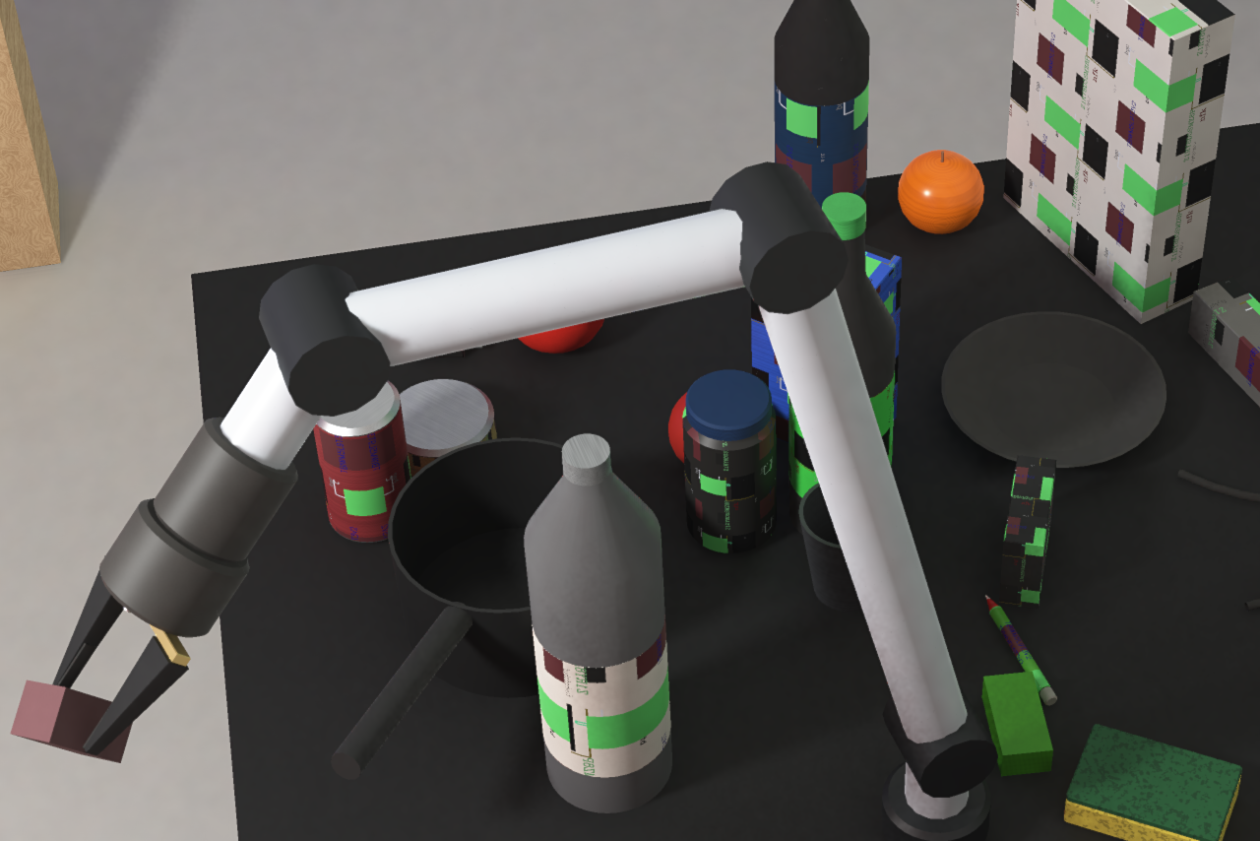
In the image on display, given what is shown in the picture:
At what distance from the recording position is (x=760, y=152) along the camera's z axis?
11.364 ft

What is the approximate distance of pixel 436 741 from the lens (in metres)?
1.99

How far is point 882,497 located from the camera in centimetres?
163.1

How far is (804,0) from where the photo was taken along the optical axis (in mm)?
2192

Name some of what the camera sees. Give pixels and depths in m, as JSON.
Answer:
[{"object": "jar", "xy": [729, 461], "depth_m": 2.022}, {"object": "plate", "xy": [1053, 388], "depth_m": 2.203}]

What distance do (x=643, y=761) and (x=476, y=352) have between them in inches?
18.82

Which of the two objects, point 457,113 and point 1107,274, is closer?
point 1107,274

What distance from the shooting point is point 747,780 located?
194.9cm

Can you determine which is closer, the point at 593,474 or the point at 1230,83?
the point at 593,474

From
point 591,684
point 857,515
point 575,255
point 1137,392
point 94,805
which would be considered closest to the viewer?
point 575,255

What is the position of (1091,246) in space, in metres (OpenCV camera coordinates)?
(0.373, -0.141, 2.275)

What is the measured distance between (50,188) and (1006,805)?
1818 mm

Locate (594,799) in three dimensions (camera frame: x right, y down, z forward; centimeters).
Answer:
(-2.5, 25.9, 192.4)

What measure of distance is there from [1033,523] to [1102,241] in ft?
1.10

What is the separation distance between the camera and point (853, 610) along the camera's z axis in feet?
6.73

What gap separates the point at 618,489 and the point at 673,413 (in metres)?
0.38

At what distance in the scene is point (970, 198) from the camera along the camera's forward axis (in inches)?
90.69

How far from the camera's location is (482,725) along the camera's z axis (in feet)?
6.54
